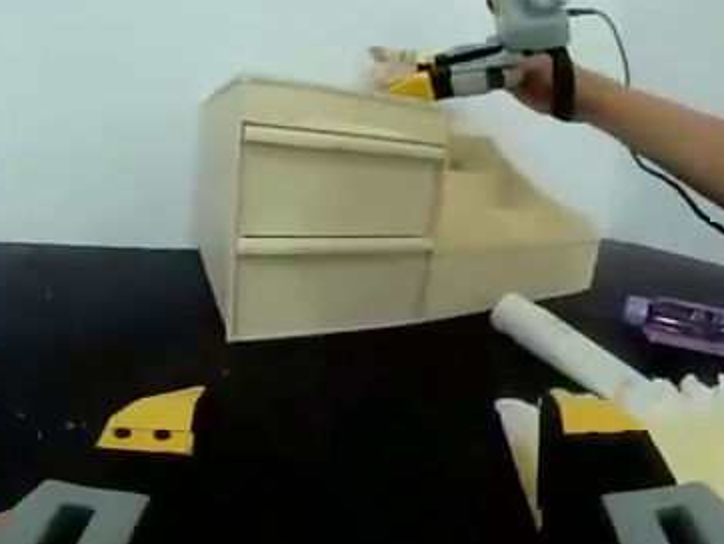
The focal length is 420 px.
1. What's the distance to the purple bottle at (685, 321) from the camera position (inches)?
about 10 inches
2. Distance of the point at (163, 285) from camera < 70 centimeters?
yes
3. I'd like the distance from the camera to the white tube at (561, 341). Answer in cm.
about 23 centimeters
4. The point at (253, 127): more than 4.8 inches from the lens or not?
yes
